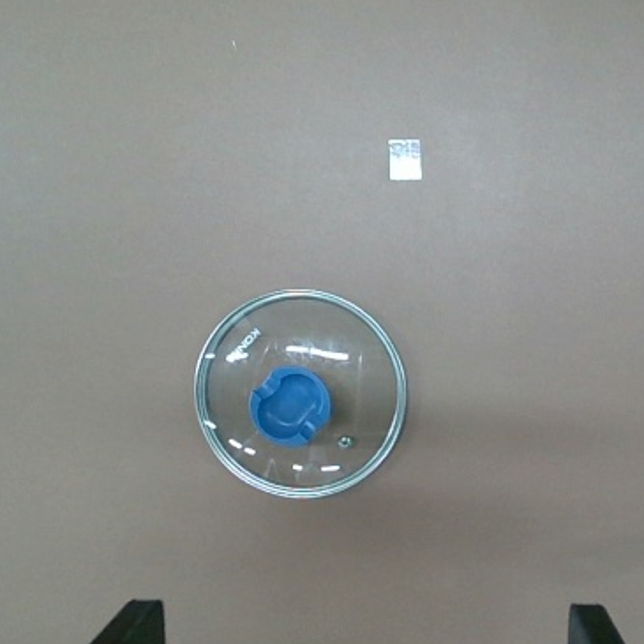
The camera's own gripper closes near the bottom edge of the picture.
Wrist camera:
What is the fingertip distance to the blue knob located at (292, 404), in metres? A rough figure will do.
0.36
